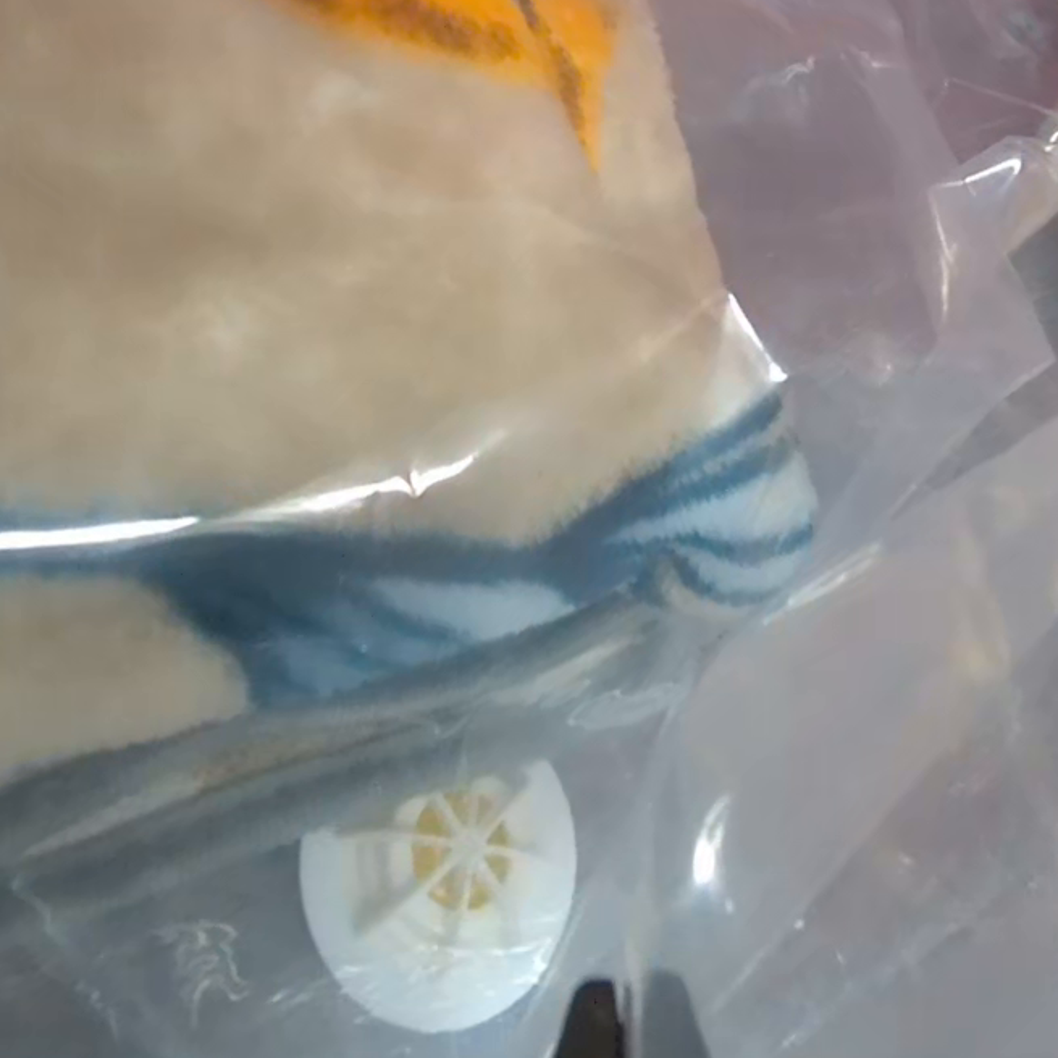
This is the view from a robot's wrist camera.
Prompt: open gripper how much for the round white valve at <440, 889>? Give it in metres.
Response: ~0.048 metres.

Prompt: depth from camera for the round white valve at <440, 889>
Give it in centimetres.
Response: ~19.6 centimetres.

